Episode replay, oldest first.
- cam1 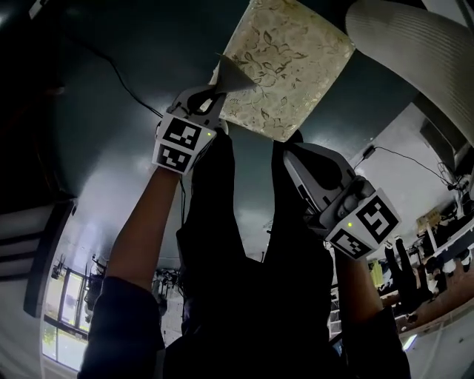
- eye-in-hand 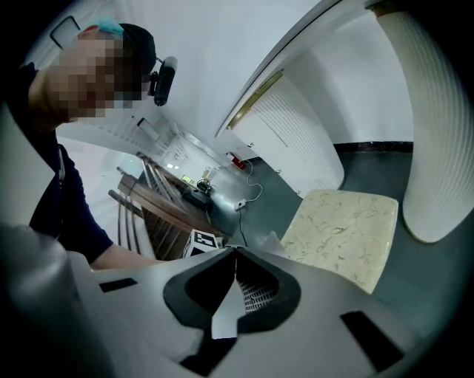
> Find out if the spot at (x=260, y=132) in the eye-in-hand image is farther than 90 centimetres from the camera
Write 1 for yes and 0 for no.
0
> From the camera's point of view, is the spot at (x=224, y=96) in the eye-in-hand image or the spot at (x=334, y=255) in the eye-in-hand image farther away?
the spot at (x=224, y=96) in the eye-in-hand image
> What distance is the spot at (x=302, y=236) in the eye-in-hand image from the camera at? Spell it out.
twenty-four centimetres
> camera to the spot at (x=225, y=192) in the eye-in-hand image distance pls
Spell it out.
two hundred nineteen centimetres
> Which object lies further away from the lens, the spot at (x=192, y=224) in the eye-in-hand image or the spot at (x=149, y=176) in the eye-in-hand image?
the spot at (x=149, y=176) in the eye-in-hand image
